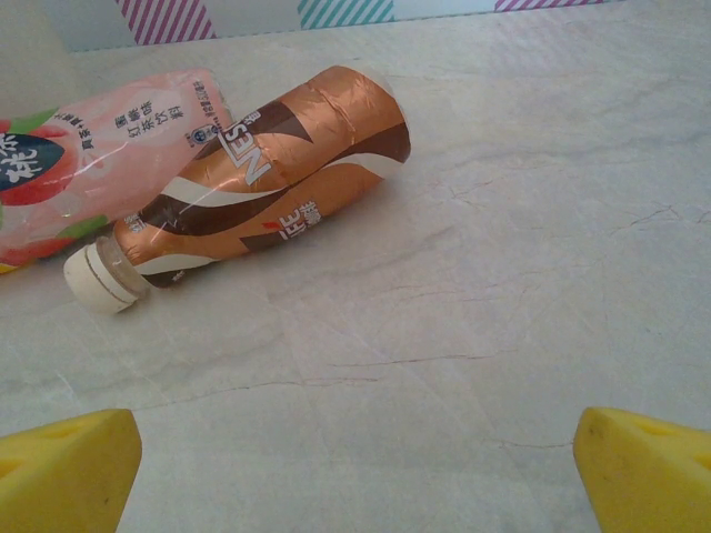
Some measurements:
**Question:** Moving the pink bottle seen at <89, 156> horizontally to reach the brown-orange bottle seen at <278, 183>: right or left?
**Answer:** Right.

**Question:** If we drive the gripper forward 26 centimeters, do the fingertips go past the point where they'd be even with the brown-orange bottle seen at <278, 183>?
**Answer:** Yes.

